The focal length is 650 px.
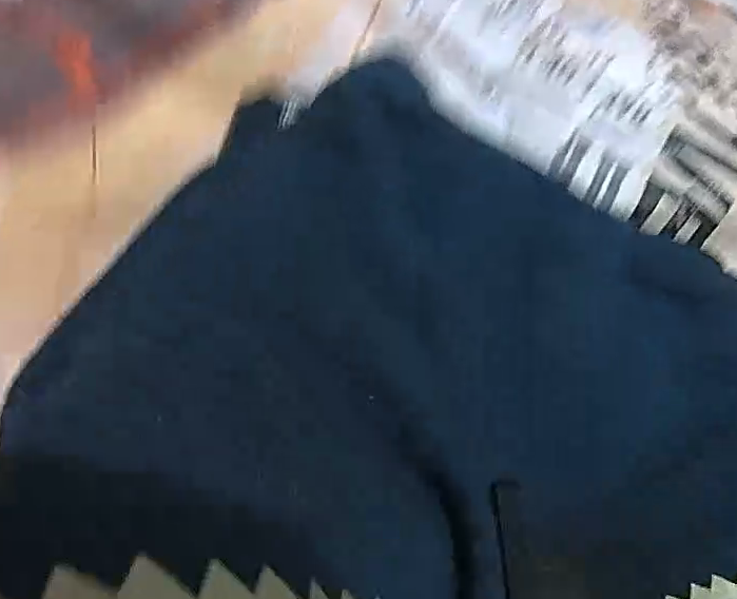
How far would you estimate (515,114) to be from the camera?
0.25m

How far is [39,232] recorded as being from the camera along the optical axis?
0.17m

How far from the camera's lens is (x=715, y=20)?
1.572ft

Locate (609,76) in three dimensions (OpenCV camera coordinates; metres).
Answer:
(0.104, -0.101, 0.261)

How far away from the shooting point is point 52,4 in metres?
0.19

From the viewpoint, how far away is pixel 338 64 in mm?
249

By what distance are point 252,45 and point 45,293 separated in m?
0.12

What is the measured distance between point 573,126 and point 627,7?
0.717ft

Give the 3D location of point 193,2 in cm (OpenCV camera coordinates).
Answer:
(-6.8, -11.0, 21.8)

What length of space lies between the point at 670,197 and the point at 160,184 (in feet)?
0.67

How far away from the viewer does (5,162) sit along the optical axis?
0.541 ft

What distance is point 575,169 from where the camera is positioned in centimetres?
25.4

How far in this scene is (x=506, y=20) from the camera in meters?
0.26

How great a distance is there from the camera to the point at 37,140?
0.575ft

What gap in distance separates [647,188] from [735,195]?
4.7cm

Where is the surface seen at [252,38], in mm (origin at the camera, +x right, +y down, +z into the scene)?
(-46, -98, 229)
